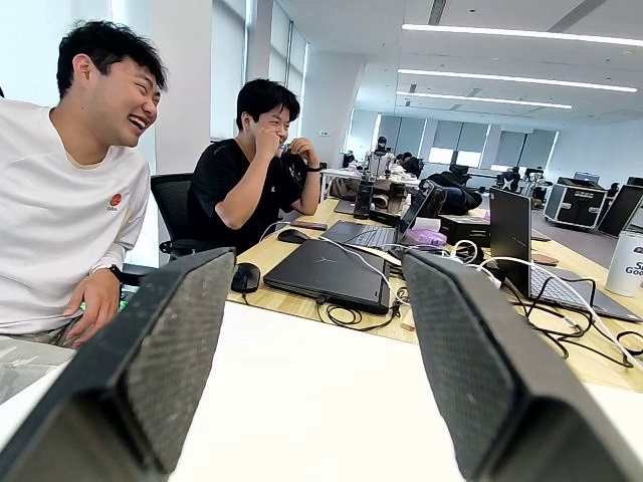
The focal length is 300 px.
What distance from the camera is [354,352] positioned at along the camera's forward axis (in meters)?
0.472

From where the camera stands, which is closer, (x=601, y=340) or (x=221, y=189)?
(x=601, y=340)

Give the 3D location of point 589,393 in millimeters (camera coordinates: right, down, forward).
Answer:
(41, 22, 46)

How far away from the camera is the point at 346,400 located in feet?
1.252

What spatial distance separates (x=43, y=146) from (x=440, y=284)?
82.2 cm

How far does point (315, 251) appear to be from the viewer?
890 mm

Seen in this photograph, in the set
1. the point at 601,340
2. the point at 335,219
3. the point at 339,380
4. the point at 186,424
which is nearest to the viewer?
the point at 186,424

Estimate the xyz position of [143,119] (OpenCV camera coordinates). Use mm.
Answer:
(-394, -288, 686)

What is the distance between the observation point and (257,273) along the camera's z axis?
2.168 ft

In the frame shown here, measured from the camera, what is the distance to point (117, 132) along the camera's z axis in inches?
26.41

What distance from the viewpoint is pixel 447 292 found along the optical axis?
69 mm

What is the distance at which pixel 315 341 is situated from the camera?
49.3cm

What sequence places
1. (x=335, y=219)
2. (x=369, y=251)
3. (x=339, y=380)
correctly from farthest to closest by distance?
(x=335, y=219) → (x=369, y=251) → (x=339, y=380)

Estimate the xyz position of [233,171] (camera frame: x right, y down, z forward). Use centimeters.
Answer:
(-27.0, -24.6, 96.5)

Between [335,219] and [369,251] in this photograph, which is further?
[335,219]

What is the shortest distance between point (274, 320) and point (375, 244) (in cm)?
56.0

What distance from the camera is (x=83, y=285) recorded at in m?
0.659

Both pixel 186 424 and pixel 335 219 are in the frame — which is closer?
pixel 186 424

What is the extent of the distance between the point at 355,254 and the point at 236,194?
39.1cm

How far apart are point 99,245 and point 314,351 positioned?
60.5 centimetres

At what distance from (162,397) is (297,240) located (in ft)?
3.082

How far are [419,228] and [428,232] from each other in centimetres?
3.4

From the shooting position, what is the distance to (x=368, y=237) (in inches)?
42.88
